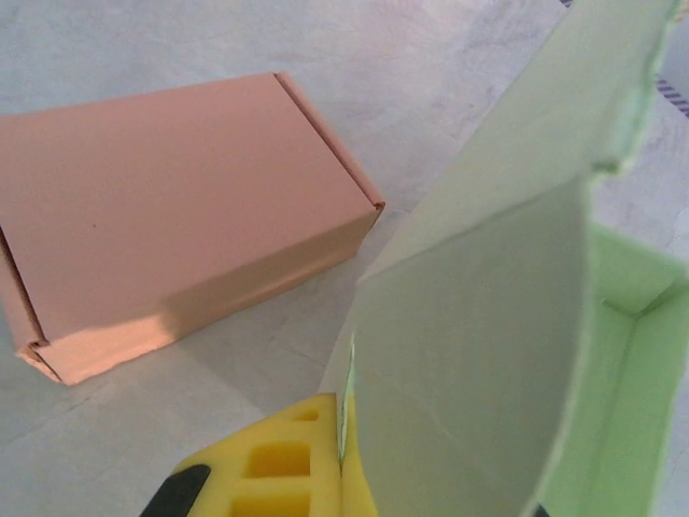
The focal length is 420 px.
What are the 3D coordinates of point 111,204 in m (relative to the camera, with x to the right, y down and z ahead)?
(-0.088, -0.022, 0.163)

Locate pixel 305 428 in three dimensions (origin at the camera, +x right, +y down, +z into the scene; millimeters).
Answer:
(-6, 30, 74)

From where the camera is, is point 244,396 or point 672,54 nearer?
point 244,396

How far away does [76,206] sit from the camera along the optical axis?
0.520 ft

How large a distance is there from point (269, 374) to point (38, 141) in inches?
5.31

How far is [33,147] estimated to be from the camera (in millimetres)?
166

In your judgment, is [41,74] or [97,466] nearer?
[97,466]

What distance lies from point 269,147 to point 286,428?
0.504 feet

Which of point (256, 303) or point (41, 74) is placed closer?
point (256, 303)

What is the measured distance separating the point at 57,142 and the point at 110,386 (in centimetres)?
10.1

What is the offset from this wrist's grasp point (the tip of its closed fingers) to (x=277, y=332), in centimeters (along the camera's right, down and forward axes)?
(-3.0, -0.1, 10.6)

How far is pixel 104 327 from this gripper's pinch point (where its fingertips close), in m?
0.095

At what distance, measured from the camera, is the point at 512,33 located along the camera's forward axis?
43.7cm

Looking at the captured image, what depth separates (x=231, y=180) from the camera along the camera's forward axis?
185 millimetres

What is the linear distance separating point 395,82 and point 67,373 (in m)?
0.292

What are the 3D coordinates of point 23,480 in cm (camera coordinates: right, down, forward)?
(-11.0, 7.7, 14.6)

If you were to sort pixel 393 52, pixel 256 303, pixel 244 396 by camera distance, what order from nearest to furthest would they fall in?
pixel 244 396 → pixel 256 303 → pixel 393 52

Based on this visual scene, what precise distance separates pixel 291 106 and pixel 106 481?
0.185 m

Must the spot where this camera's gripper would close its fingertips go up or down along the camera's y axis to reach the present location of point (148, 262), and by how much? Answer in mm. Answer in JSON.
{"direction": "up", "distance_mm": 34}

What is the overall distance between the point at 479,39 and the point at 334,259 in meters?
0.320

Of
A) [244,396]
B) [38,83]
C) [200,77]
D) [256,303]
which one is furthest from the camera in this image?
[200,77]

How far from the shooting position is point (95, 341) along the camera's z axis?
14.7cm

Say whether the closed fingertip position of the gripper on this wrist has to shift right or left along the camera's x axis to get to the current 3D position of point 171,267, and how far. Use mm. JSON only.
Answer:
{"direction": "left", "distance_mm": 63}

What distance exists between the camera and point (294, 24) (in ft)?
1.100

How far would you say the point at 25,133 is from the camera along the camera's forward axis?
6.62 inches

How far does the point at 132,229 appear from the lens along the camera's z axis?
160 mm

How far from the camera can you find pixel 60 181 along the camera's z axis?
0.162 m
